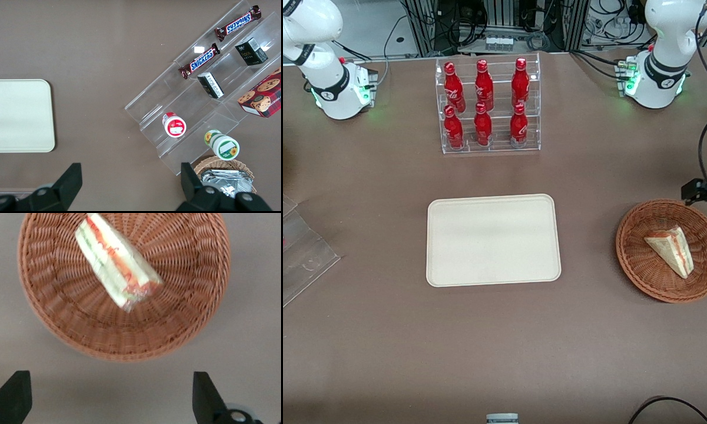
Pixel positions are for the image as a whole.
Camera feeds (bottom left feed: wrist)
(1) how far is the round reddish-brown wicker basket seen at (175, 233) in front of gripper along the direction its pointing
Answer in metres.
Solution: 0.259 m
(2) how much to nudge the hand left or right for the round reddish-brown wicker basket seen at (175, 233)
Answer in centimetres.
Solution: 7.4 cm right
